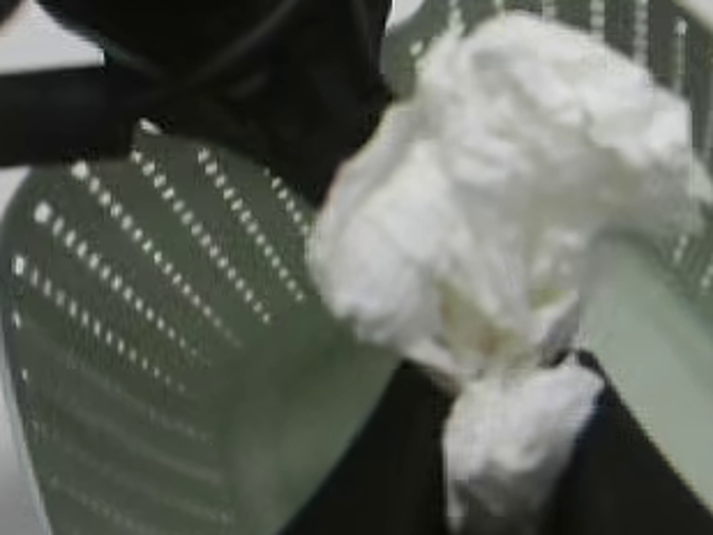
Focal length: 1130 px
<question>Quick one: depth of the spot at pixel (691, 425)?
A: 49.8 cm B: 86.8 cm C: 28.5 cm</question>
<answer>C</answer>
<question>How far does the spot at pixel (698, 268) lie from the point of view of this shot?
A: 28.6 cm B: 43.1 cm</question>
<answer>A</answer>
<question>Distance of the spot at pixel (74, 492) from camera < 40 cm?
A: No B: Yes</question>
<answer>B</answer>
